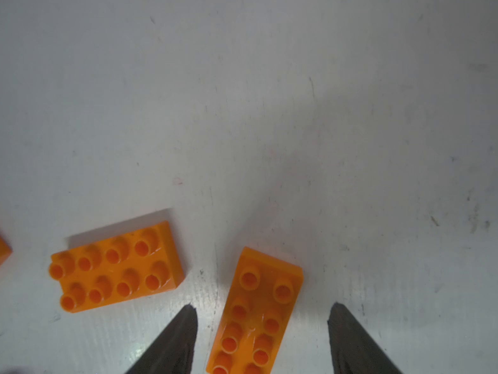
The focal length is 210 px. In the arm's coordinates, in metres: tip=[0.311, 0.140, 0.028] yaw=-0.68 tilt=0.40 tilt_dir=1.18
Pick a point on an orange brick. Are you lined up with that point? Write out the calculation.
Orange brick: pixel (256, 312)
Where the gripper would land: (252, 308)
Offset right in the picture ≈ 0.003 m
Offset up in the picture ≈ -0.002 m
Picture right, in the arm's axes = (cos(yaw), sin(yaw)) = (cos(-0.68), sin(-0.68)) = (0.778, -0.629)
Picture up, in the arm's axes = (-sin(yaw), cos(yaw)) = (0.629, 0.778)
Move = offset right * picture right + offset up * picture up = 0.003 * (0.778, -0.629) + (-0.002) * (0.629, 0.778) = (0.001, -0.003) m
New position = tip + move = (0.311, 0.140) + (0.001, -0.003) = (0.312, 0.137) m
Length of the move = sqrt(0.001^2 + (-0.003)^2) = 0.003 m
Lined up (within 0.02 m)? 0.003 < 0.02, so yes
